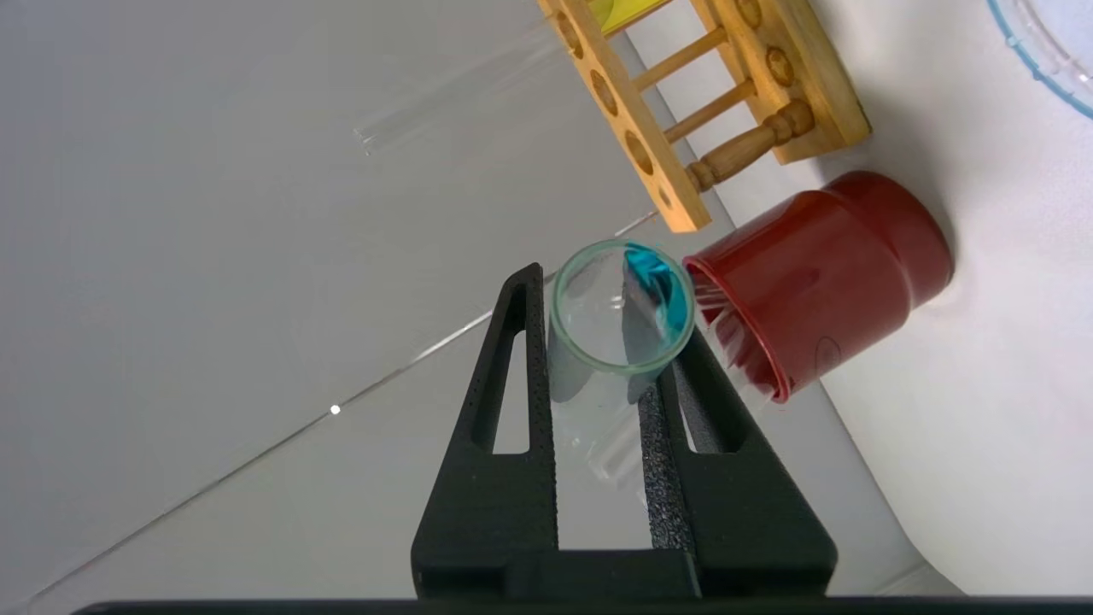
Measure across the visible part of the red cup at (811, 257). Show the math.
Real span ≈ 7.5 cm
Endpoints: (780, 204), (866, 348)
Span in pixels = √((866 − 780)² + (348 − 204)²) = 168 px
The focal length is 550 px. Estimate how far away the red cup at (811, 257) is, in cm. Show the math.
Depth = focal length × real span ÷ span in pixels = 550 × 7.5 ÷ 168 = 24.6 cm
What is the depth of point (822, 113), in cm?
24.0
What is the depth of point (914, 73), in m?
0.20
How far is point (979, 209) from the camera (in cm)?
20.8
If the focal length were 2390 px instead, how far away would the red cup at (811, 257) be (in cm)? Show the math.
Depth = focal length × real span ÷ span in pixels = 2390 × 7.5 ÷ 168 = 106.7 cm
